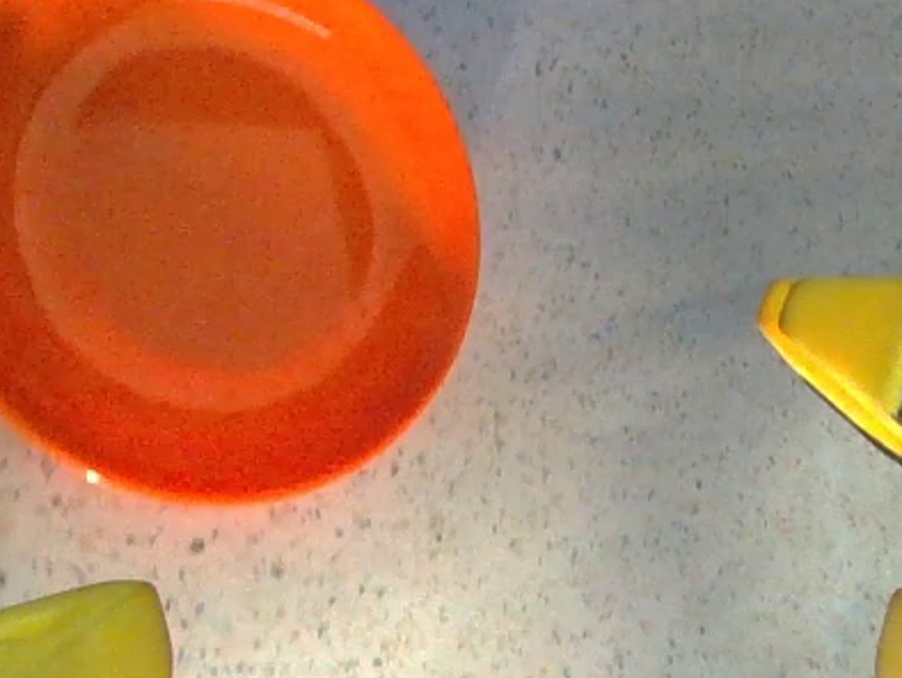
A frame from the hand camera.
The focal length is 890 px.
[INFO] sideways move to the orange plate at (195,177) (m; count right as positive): -0.09
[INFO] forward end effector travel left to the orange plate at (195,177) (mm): 159
